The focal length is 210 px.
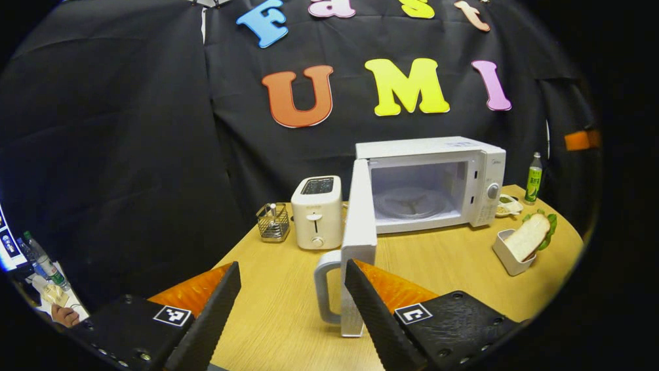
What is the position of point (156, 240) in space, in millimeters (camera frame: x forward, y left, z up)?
(534, 602, -239)

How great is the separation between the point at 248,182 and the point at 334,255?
77.7 centimetres

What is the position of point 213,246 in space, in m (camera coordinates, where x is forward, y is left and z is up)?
(0.764, 0.485, -0.307)

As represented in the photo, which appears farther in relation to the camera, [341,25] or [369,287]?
[341,25]

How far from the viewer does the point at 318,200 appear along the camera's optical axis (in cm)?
46.6

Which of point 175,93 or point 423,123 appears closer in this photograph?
point 175,93

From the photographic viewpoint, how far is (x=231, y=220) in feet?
2.812

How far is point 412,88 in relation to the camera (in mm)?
761

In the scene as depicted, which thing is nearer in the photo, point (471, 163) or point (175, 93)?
point (471, 163)

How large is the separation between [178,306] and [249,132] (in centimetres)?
84.8

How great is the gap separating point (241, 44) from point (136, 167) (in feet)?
2.476

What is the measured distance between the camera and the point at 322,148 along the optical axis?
84.7 centimetres

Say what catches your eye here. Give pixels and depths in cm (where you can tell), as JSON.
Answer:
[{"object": "wire rack", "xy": [273, 222]}, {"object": "microwave door", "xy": [358, 245], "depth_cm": 15.6}, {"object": "turntable", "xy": [410, 202], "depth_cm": 63.2}, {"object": "toaster", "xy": [317, 212], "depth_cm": 46.8}, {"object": "microwave oven", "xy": [429, 182], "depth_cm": 70.3}, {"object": "door handle", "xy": [322, 291], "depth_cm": 20.6}]

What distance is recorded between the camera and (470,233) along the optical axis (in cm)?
47.8

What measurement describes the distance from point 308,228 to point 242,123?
60.0cm

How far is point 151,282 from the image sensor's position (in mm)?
483

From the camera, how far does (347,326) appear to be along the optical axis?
0.609ft

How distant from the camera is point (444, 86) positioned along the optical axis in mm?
737
